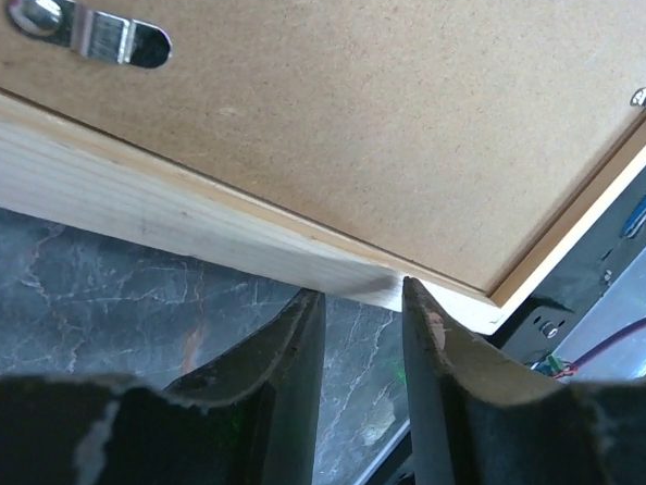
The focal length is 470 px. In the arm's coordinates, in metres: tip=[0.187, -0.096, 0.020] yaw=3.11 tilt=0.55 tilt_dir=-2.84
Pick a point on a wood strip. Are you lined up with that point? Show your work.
Wood strip: pixel (593, 202)
Going straight down, the gripper lands at: (353, 275)
Error right in the picture ≈ 0.125 m
Error up in the picture ≈ -0.020 m (as if seen from straight overhead; perspective puts the point's pixel above the landing spot)
Picture right, in the arm's axes = (cos(yaw), sin(yaw)) = (cos(3.11), sin(3.11)) = (-1.000, 0.032)
Picture up, in the arm's axes = (-sin(yaw), cos(yaw)) = (-0.032, -1.000)
Move = error right · picture right + error up · picture up = 0.125 · (-1.000, 0.032) + (-0.020) · (-0.032, -1.000) = (-0.124, 0.024) m
Target = tip + move = (0.187, -0.096) + (-0.124, 0.024) = (0.063, -0.072) m
Distance to move = √((-0.124)² + 0.024²) = 0.126 m
Lined up (within 0.02 m)? 0.126 ≥ 0.02, so no
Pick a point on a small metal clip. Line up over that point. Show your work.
Small metal clip: pixel (644, 99)
Going straight down, the gripper lands at: (353, 275)
Error right in the picture ≈ 0.143 m
Error up in the picture ≈ 0.025 m
Picture right, in the arm's axes = (cos(yaw), sin(yaw)) = (cos(3.11), sin(3.11)) = (-1.000, 0.032)
Picture up, in the arm's axes = (-sin(yaw), cos(yaw)) = (-0.032, -1.000)
Move = error right · picture right + error up · picture up = 0.143 · (-1.000, 0.032) + 0.025 · (-0.032, -1.000) = (-0.144, -0.020) m
Target = tip + move = (0.187, -0.096) + (-0.144, -0.020) = (0.043, -0.116) m
Distance to move = √((-0.144)² + (-0.020)²) = 0.145 m
Lined up already (within 0.02 m)? 0.145 ≥ 0.02, so no
